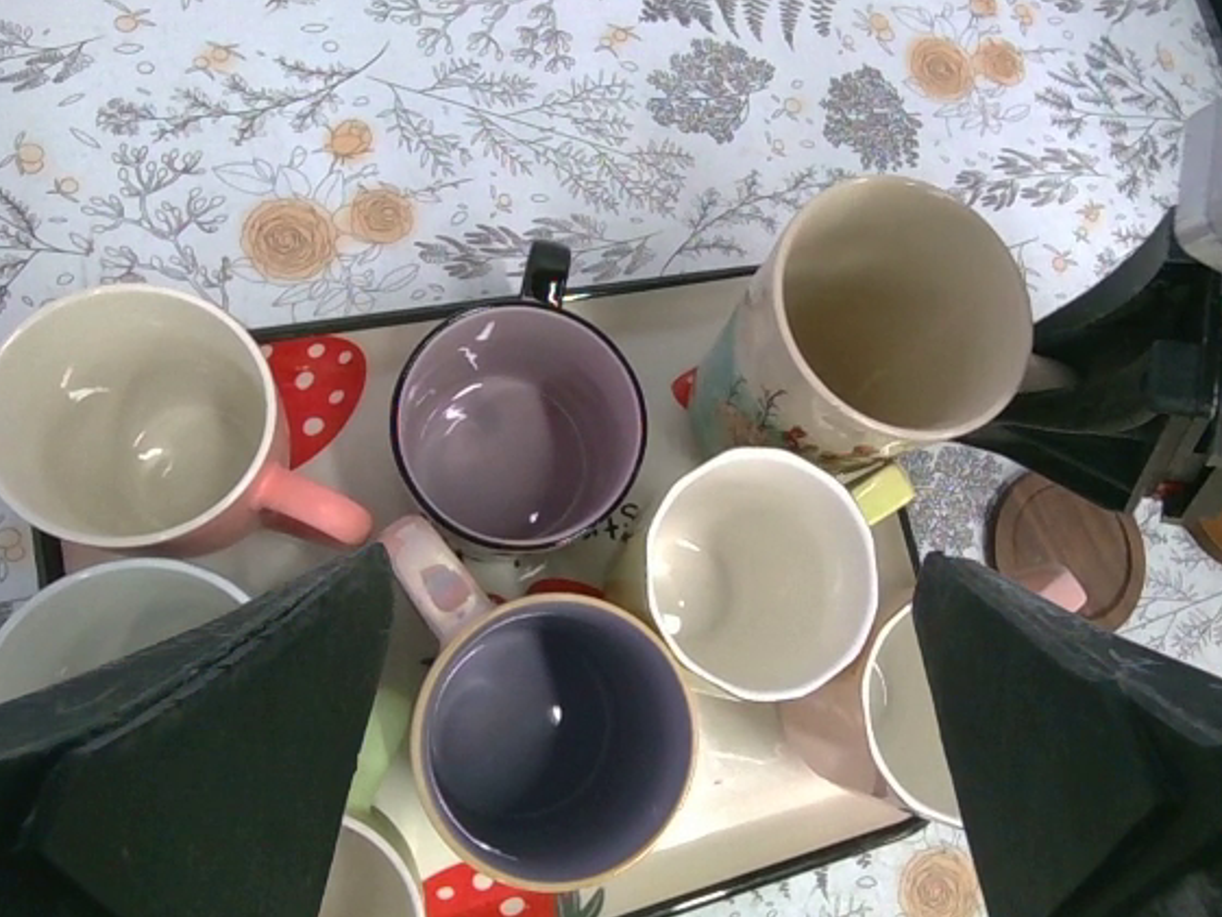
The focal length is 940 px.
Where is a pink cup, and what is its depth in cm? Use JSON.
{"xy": [133, 438], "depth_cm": 36.5}
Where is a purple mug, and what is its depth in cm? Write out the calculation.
Position in the image: (550, 735)
Endpoints: (415, 714), (680, 677)
Apparent size = √((680 − 415)² + (714 − 677)²) = 268 px
Real size ≈ 8.1 cm
Depth = focal length × real size / apparent size = 940 × 8.1 / 268 = 28.4 cm
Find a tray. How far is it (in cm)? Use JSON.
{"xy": [767, 822], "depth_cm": 40.4}
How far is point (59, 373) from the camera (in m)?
0.302
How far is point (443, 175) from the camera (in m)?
0.434
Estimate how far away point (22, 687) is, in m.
0.270
